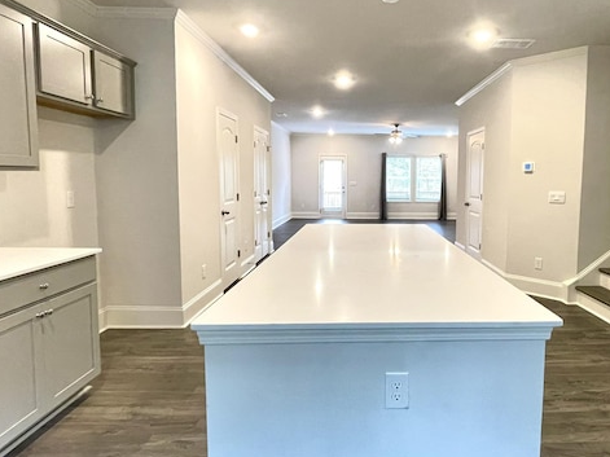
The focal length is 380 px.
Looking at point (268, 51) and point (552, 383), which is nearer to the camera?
point (552, 383)

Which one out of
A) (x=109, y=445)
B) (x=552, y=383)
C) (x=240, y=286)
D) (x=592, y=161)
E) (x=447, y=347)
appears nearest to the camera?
(x=447, y=347)

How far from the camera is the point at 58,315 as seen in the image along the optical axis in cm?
218

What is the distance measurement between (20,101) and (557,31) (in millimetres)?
4106

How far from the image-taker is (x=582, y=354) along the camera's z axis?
2.84 meters

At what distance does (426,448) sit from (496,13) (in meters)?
3.18

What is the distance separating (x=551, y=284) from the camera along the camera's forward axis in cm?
409

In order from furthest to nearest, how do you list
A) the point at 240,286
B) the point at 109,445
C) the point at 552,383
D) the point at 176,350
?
1. the point at 176,350
2. the point at 552,383
3. the point at 109,445
4. the point at 240,286

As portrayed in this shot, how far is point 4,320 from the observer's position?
6.13 ft

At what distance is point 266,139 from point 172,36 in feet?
10.5

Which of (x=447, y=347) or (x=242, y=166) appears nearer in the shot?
(x=447, y=347)

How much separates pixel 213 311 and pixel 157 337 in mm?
2408

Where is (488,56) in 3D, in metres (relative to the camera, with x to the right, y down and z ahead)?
(1.98, -1.86, 3.90)

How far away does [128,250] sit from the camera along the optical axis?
11.3ft

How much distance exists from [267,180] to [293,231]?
283 cm

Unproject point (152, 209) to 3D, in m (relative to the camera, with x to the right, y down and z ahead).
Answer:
(-1.27, -0.17, 3.35)

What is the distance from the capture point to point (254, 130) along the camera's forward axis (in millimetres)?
5557

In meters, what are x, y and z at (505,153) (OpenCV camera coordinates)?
(2.40, -0.90, 4.37)

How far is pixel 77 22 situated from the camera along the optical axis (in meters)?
3.01

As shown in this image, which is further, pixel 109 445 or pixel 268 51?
pixel 268 51

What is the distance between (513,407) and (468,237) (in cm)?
508

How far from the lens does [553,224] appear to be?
157 inches

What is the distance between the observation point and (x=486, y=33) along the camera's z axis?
10.7ft
